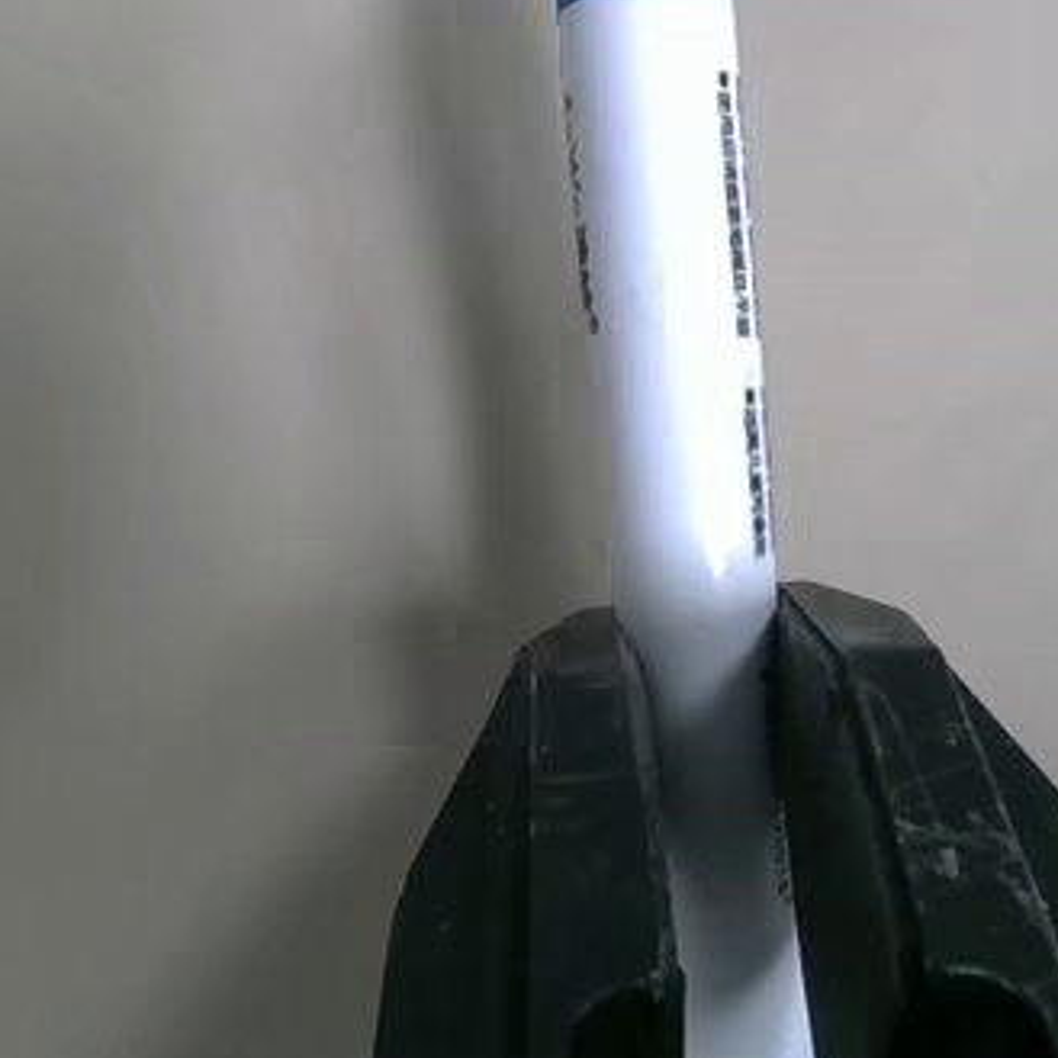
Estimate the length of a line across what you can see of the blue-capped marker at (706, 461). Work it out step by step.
Actual size ≈ 1.1 cm
Edges: (614, 469), (768, 456)
Size in the image = sqrt((768 - 614)^2 + (469 - 456)^2) = 155 px
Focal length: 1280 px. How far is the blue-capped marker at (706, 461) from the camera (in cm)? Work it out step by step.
Depth = focal length * actual size / size in the image = 1280 * 1.1 / 155 = 9.1 cm
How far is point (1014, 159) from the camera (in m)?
0.118
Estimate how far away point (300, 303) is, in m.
0.117
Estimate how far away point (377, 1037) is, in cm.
6.3
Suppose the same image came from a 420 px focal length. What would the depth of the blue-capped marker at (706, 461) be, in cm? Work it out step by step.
Depth = focal length * actual size / size in the image = 420 * 1.1 / 155 = 3.0 cm
